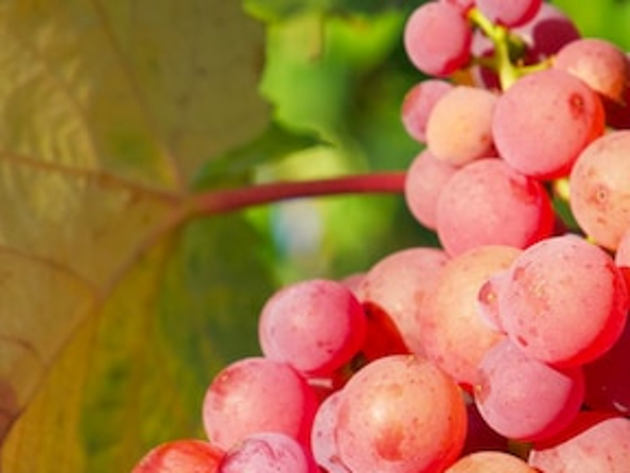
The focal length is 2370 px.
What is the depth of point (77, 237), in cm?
35.5
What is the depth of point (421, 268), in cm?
30.5
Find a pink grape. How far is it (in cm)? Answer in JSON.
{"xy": [462, 312], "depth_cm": 28.4}
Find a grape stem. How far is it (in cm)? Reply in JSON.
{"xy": [292, 191], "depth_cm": 35.5}
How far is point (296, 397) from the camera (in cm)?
29.1
